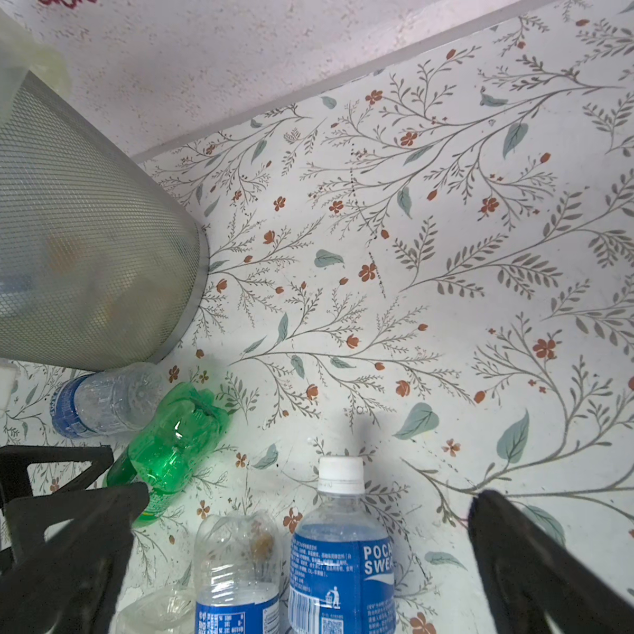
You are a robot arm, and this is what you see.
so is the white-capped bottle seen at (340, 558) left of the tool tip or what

Nope.

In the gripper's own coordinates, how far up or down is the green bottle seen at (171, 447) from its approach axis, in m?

Down by 0.15 metres.

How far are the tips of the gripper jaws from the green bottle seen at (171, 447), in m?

0.25 metres.

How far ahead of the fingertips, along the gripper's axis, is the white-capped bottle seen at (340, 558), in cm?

6 centimetres.

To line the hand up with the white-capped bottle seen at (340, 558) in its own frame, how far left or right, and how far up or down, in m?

Right by 0.02 metres; down by 0.12 metres.

